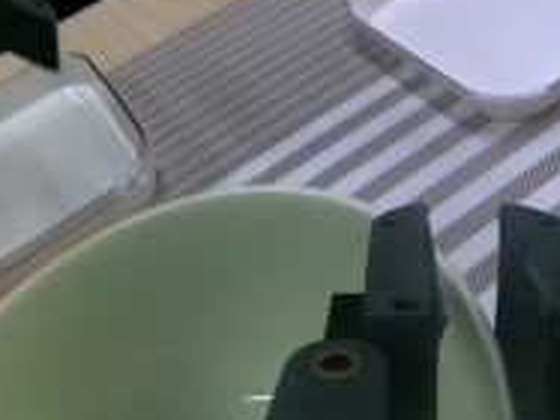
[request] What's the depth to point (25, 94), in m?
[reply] 0.415 m.
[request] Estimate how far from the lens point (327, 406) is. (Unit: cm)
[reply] 6.1 cm.
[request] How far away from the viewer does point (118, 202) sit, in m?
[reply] 0.308 m.
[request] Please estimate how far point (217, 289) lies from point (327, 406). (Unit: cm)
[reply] 10.3 cm.
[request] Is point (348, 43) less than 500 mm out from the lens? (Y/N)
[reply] Y.
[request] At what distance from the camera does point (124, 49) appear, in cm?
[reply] 44.7 cm.
